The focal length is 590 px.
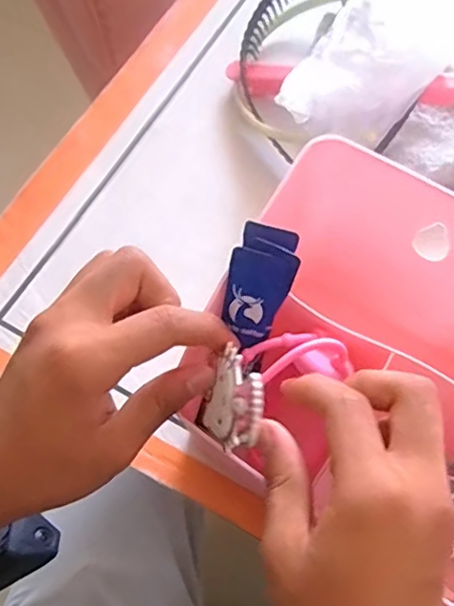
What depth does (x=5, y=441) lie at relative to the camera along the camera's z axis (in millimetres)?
233

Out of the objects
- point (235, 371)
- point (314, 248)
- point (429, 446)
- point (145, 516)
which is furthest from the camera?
point (145, 516)

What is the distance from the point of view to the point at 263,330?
0.278 m

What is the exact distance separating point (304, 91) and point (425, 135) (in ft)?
0.279

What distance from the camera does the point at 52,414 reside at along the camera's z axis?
231 millimetres

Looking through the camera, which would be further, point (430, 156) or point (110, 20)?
point (110, 20)

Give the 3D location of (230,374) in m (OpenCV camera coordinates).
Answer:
(0.002, 0.033, 0.257)

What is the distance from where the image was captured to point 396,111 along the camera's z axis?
375 millimetres

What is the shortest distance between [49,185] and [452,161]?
10.16 inches

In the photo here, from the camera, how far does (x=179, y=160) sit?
42.7 centimetres

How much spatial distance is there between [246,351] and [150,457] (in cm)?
9.2

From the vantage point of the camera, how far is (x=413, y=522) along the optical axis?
0.185 metres

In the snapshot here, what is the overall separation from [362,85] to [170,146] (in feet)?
0.455

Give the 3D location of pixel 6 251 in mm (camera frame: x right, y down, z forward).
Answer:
(-137, -28, 386)

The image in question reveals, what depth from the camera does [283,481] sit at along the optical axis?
8.83 inches

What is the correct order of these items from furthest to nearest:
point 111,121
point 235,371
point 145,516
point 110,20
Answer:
1. point 110,20
2. point 145,516
3. point 111,121
4. point 235,371

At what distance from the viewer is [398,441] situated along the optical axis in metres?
0.217

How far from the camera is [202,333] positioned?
0.843 ft

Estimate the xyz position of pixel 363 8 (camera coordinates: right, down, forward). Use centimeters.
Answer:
(8.0, -16.6, 37.7)

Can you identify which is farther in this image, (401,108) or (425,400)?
(401,108)

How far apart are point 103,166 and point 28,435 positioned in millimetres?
235

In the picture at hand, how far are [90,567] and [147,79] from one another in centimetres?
37.5

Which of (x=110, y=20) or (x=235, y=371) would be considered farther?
(x=110, y=20)
